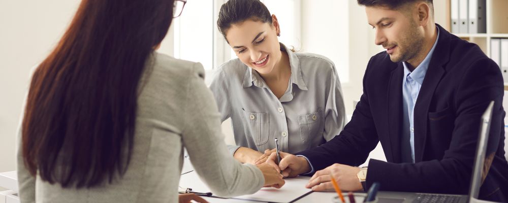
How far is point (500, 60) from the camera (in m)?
3.592
